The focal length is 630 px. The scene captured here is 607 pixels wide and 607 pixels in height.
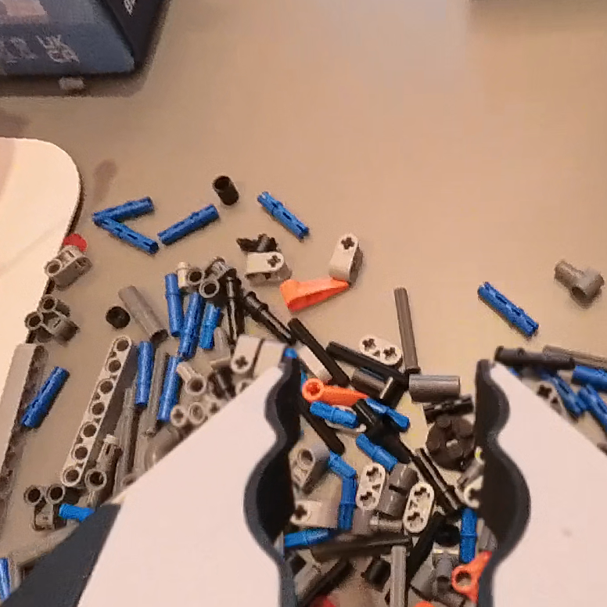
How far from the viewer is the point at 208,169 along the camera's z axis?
0.888ft

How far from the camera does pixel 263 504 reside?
3.71 inches

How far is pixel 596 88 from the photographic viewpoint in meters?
0.239

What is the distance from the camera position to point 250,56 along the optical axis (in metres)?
0.293

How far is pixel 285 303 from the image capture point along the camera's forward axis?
224mm

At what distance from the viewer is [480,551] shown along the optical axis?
0.168m

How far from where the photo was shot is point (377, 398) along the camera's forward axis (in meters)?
0.200

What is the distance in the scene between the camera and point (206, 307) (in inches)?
9.39
